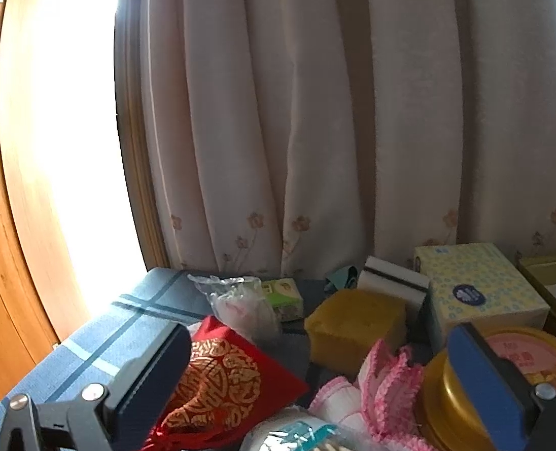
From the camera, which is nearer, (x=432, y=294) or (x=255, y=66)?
(x=432, y=294)

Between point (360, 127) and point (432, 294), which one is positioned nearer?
point (432, 294)

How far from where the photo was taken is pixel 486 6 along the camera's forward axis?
0.190 metres

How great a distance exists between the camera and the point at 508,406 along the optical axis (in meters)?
0.052

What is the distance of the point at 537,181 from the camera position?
0.232 m

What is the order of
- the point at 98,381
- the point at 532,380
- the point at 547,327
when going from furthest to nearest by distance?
1. the point at 98,381
2. the point at 547,327
3. the point at 532,380

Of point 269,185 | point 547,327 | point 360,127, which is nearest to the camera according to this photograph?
point 547,327

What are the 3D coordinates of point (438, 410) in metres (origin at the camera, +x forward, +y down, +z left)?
(0.124, 0.096, -0.080)

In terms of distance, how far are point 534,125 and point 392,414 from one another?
287mm

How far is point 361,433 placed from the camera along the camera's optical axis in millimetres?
118

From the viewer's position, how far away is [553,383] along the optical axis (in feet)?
0.325

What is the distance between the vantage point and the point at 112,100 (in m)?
0.421

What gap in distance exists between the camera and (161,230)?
1.496 ft

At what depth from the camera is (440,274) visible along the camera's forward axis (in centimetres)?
23.0

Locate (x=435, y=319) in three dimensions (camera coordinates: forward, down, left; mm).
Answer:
(200, 70, -115)

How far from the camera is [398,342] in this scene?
207 millimetres

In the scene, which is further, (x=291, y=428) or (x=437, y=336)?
(x=437, y=336)

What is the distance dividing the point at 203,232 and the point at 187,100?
0.157 m

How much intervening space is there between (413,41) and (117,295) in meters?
0.429

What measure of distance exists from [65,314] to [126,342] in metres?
1.002

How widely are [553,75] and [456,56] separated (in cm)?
10.8

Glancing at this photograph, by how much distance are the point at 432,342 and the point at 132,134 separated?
1.511ft

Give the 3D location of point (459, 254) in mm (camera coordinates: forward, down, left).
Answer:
(255, 27, -169)
